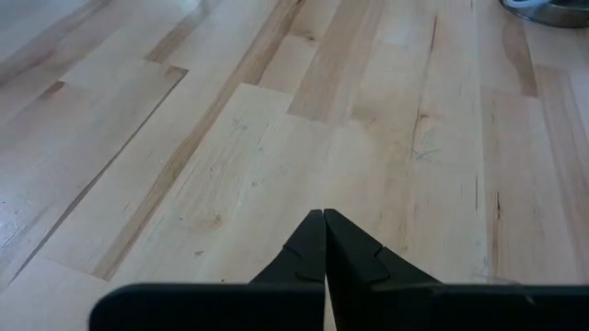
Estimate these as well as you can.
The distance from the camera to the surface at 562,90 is 22.9 cm.
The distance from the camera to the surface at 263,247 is 15.5 cm.
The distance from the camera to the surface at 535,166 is 18.8 cm.
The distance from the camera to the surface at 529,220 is 16.7 cm.
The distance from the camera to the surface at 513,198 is 17.5 cm.
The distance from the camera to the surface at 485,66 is 24.5 cm.
